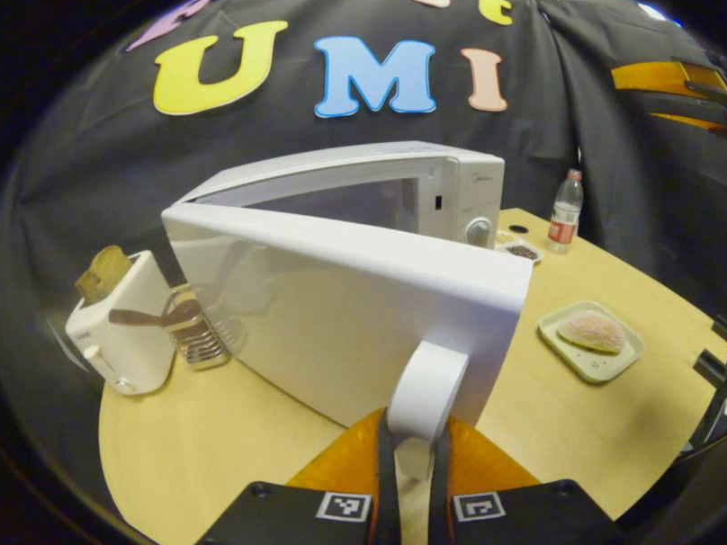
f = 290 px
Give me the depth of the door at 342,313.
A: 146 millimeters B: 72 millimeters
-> A: 146 millimeters
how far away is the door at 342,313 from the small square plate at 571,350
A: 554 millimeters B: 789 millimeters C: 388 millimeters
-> C: 388 millimeters
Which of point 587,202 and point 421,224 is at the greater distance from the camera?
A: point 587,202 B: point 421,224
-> A: point 587,202
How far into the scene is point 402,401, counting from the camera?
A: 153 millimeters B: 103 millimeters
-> B: 103 millimeters
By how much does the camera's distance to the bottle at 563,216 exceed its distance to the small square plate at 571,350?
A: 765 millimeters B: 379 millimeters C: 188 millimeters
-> C: 188 millimeters
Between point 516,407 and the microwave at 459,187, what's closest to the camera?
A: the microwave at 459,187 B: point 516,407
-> B: point 516,407
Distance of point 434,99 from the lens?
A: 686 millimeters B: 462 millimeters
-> A: 686 millimeters
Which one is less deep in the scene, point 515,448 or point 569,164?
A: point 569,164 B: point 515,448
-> B: point 515,448
